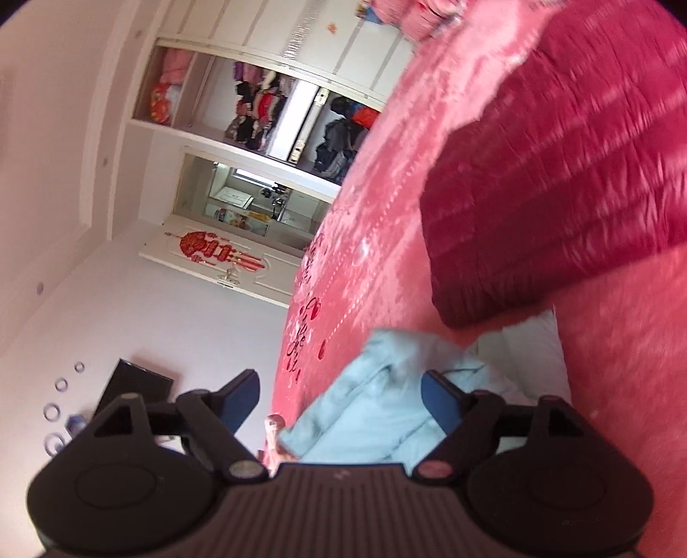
(1) I want the one farther from the camera, the spot at (230, 344) or the dark red puffer jacket at pixel (567, 171).
Solution: The spot at (230, 344)
(2) Please tell me the depth of the spot at (256, 118) as seen from the camera. [feet]
Solution: 7.1 feet
(3) In the actual world, the dark red puffer jacket at pixel (567, 171) is how far from the spot at (88, 148) in feet?
Solution: 9.4 feet
(4) If I'm looking through this camera, how far away is the spot at (351, 143) in feet?
Solution: 7.4 feet
(5) Need the camera-distance difference: the spot at (211, 202) minus the spot at (213, 343). [feet]
Solution: 7.4 feet
(6) Depth of the spot at (141, 311) from the viewer in feet?
Solution: 6.9 feet
